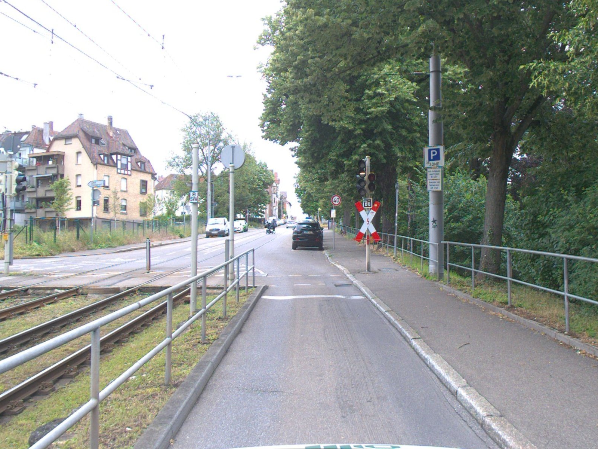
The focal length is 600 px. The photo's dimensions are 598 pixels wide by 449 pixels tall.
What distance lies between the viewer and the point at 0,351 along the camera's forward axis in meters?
9.48

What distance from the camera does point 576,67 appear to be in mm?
6821

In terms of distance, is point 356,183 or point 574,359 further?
point 356,183

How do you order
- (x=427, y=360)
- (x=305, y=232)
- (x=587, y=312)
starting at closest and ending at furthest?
(x=427, y=360), (x=587, y=312), (x=305, y=232)

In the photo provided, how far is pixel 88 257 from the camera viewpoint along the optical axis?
29.0 meters

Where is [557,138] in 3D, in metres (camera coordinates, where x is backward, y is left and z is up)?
(-13.83, -6.01, 1.90)

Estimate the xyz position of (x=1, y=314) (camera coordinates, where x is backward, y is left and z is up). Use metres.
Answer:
(-13.57, 6.55, -1.89)

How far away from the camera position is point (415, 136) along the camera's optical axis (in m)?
25.7

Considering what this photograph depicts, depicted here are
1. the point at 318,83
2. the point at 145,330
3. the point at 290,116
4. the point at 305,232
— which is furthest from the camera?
the point at 305,232

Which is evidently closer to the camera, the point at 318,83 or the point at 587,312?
the point at 587,312

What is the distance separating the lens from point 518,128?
13.5 meters

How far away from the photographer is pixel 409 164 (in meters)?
25.6

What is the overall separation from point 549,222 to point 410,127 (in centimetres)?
2091

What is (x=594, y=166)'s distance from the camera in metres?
11.4

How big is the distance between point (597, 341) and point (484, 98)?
5.56 metres

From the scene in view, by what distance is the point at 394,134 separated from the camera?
2599cm

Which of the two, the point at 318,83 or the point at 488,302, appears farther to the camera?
the point at 318,83

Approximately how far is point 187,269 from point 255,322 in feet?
42.2

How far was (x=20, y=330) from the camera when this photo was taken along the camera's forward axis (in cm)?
1154

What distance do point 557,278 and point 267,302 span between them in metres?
5.73

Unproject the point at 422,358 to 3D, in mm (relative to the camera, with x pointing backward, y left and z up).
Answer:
(-7065, -1457, -1499)

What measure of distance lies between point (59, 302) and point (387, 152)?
1566cm

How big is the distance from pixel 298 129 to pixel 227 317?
19844mm
